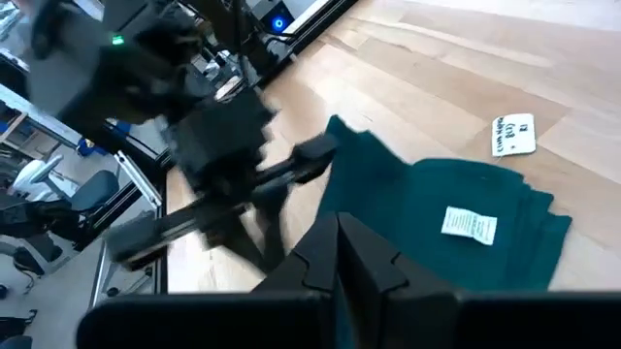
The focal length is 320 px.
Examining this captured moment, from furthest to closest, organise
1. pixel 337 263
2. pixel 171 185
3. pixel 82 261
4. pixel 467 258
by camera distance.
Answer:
pixel 82 261 > pixel 171 185 > pixel 467 258 > pixel 337 263

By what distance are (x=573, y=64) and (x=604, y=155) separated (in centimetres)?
11.5

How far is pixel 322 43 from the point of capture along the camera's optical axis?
670 millimetres

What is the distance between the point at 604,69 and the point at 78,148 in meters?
6.06

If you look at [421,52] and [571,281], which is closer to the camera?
[571,281]

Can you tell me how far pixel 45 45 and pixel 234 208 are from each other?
0.15 metres

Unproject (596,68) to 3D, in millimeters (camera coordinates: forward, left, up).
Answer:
(296, -271, 99)

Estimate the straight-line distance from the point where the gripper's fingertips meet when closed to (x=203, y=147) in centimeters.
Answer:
12.5

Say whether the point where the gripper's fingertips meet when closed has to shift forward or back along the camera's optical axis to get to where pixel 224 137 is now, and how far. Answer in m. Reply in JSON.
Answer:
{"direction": "forward", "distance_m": 0.093}

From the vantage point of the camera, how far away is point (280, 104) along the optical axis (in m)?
0.62

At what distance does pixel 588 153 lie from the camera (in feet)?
0.84

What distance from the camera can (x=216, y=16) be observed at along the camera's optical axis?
56.7 cm

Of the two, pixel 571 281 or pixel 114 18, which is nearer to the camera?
pixel 114 18

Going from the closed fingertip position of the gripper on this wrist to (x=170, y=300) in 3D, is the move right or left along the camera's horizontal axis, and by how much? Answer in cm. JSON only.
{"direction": "left", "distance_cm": 2.6}

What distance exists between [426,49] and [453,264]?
0.32 m

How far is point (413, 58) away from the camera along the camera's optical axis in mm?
462

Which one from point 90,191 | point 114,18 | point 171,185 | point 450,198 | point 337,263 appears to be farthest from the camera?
point 90,191

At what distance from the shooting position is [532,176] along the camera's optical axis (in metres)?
0.27

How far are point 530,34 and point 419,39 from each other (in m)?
0.15

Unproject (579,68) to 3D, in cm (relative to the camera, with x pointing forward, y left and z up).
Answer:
(30.5, -26.3, 10.3)

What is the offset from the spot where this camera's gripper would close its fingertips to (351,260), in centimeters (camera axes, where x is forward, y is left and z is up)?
(-2.5, 0.0, -0.5)

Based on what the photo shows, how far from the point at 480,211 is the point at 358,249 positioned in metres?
0.24

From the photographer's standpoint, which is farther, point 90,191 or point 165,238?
point 90,191

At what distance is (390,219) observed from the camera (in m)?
0.33

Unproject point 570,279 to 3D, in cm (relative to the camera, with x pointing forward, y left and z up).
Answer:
(21.8, -18.2, -7.4)

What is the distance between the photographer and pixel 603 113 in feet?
0.88

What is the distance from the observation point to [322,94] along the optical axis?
549 millimetres
